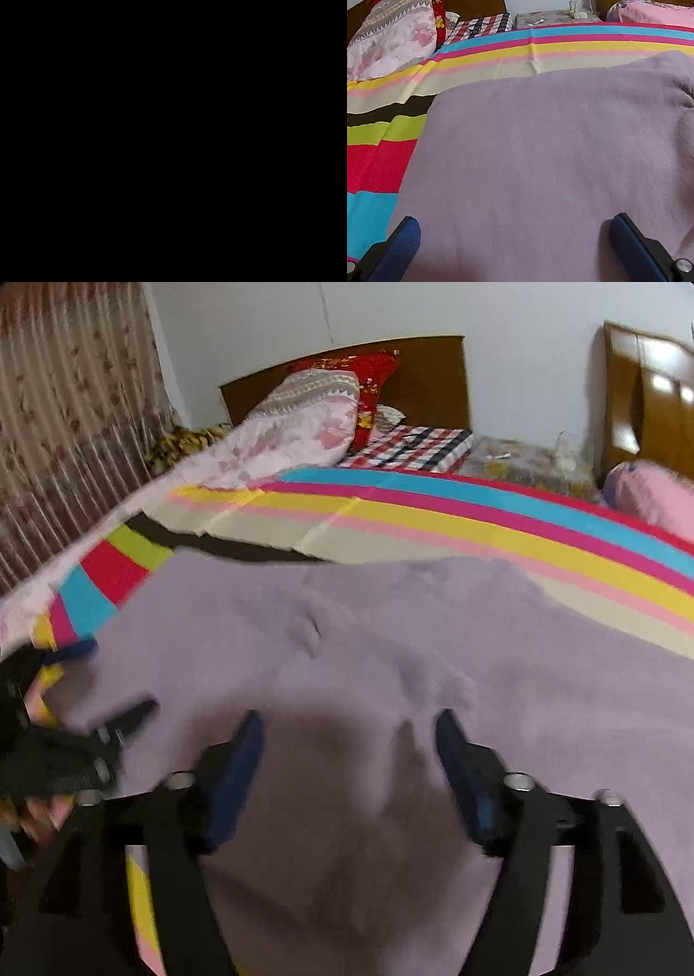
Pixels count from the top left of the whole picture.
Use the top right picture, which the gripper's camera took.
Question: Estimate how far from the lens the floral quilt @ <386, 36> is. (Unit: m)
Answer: 0.932 meters.

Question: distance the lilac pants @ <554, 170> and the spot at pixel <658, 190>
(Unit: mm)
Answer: 57 millimeters.

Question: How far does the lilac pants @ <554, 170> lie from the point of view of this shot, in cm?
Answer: 11.8 centimeters.

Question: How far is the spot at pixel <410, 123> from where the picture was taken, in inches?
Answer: 9.3 inches.

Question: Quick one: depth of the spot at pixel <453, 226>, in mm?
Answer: 99 millimeters.

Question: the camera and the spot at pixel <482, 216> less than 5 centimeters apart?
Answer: No.

